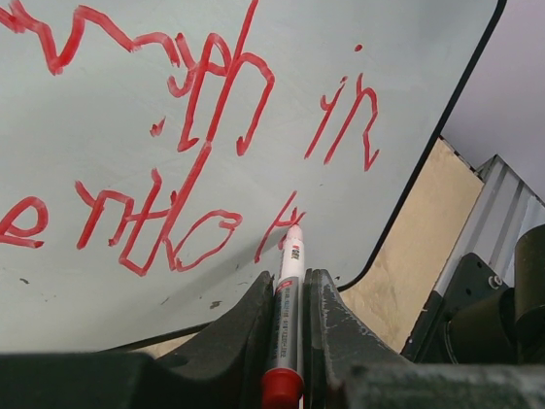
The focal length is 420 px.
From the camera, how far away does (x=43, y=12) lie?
0.116 metres

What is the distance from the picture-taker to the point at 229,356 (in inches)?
2.96

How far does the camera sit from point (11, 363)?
0.037m

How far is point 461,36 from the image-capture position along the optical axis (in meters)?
0.191

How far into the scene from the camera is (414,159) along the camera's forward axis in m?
0.233

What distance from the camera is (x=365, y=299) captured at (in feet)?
1.051

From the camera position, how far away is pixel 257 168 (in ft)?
0.602

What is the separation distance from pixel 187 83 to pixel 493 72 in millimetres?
453

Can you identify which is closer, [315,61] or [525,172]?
[315,61]

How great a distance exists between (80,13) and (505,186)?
51.6 cm

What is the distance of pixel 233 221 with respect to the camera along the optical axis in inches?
7.73

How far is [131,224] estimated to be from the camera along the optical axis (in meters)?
0.171

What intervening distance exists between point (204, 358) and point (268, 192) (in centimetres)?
12.8

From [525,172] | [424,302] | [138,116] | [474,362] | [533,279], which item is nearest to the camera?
[138,116]

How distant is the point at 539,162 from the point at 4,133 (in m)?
0.553

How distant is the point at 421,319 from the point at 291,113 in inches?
9.36

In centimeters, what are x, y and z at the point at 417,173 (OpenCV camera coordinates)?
(8.7, -1.9, 24.4)

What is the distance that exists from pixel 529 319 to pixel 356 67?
17.9 cm

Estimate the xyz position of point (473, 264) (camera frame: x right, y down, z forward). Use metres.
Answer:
(0.194, 0.058, 0.383)

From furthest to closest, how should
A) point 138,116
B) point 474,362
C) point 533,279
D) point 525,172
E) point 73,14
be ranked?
point 525,172 → point 474,362 → point 533,279 → point 138,116 → point 73,14

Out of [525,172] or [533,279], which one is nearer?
[533,279]

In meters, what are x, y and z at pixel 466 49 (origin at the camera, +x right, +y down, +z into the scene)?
(0.096, -0.077, 0.197)

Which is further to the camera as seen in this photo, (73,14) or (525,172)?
(525,172)
